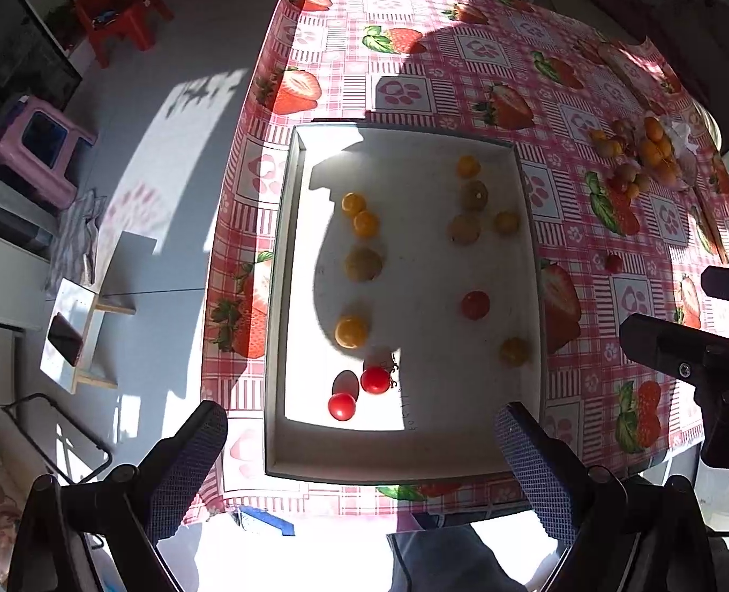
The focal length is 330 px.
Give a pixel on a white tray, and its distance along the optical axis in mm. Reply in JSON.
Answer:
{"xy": [412, 452], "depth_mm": 237}

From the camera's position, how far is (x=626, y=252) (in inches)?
11.36

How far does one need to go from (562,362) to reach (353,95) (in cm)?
34.7

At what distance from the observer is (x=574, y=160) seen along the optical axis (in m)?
0.313

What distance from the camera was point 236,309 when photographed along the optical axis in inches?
9.75

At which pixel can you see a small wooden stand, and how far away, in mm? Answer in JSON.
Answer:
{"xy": [84, 329], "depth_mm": 611}

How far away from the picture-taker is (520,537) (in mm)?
688

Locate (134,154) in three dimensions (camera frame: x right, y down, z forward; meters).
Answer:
(-0.860, -0.542, 0.943)

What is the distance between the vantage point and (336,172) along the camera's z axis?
0.953ft

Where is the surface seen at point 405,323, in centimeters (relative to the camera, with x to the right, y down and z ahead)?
(3.2, 2.1, 26.0)

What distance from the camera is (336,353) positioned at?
25.3cm

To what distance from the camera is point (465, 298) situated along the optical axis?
9.95 inches

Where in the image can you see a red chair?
(117, 20)

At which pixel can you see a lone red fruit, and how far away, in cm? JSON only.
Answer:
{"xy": [614, 263], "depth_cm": 27.0}

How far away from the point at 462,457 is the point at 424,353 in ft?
0.306

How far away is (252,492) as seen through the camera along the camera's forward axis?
222 mm

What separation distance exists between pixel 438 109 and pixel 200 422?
36.2cm

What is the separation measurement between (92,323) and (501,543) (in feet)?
4.289

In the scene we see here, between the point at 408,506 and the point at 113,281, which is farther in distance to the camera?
the point at 113,281

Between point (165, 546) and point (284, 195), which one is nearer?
point (284, 195)

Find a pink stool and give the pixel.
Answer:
(38,141)
